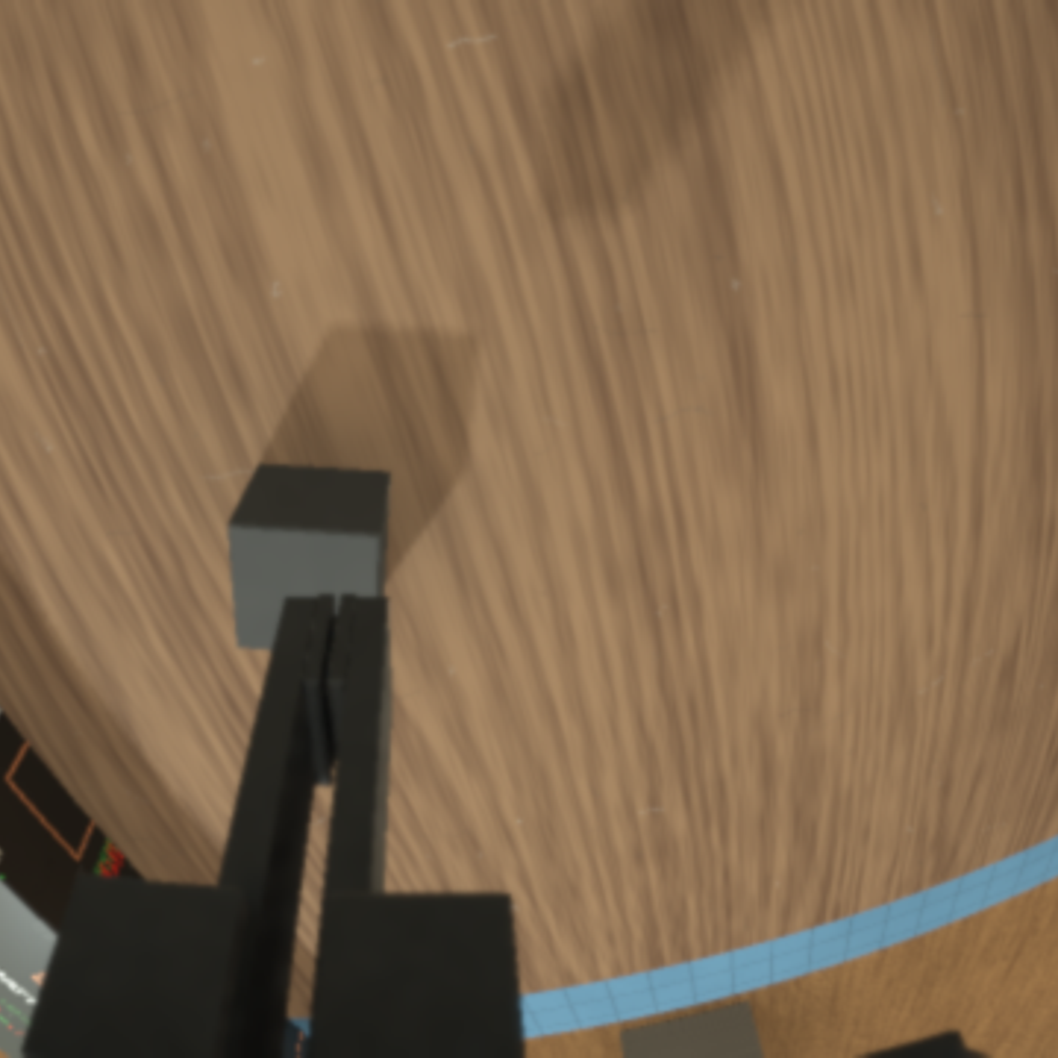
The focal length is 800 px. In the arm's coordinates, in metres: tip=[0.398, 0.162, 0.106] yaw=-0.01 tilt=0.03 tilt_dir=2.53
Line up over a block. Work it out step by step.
Block: pixel (304, 542)
Where the gripper would land: (361, 544)
Offset right in the picture ≈ -0.009 m
Offset up in the picture ≈ 0.000 m
Picture right, in the arm's axes = (cos(yaw), sin(yaw)) = (cos(-0.01), sin(-0.01)) = (1.000, -0.010)
Picture up, in the arm's axes = (-sin(yaw), cos(yaw)) = (0.010, 1.000)
Move = offset right × picture right + offset up × picture up = -0.009 × (1.000, -0.010) + 0.000 × (0.010, 1.000) = (-0.009, 0.000) m
Target = tip + move = (0.398, 0.162) + (-0.009, 0.000) = (0.389, 0.162) m
Distance to move = √((-0.009)² + 0.000²) = 0.009 m
Lined up before moving (within 0.02 m)? 0.009 < 0.02, so yes
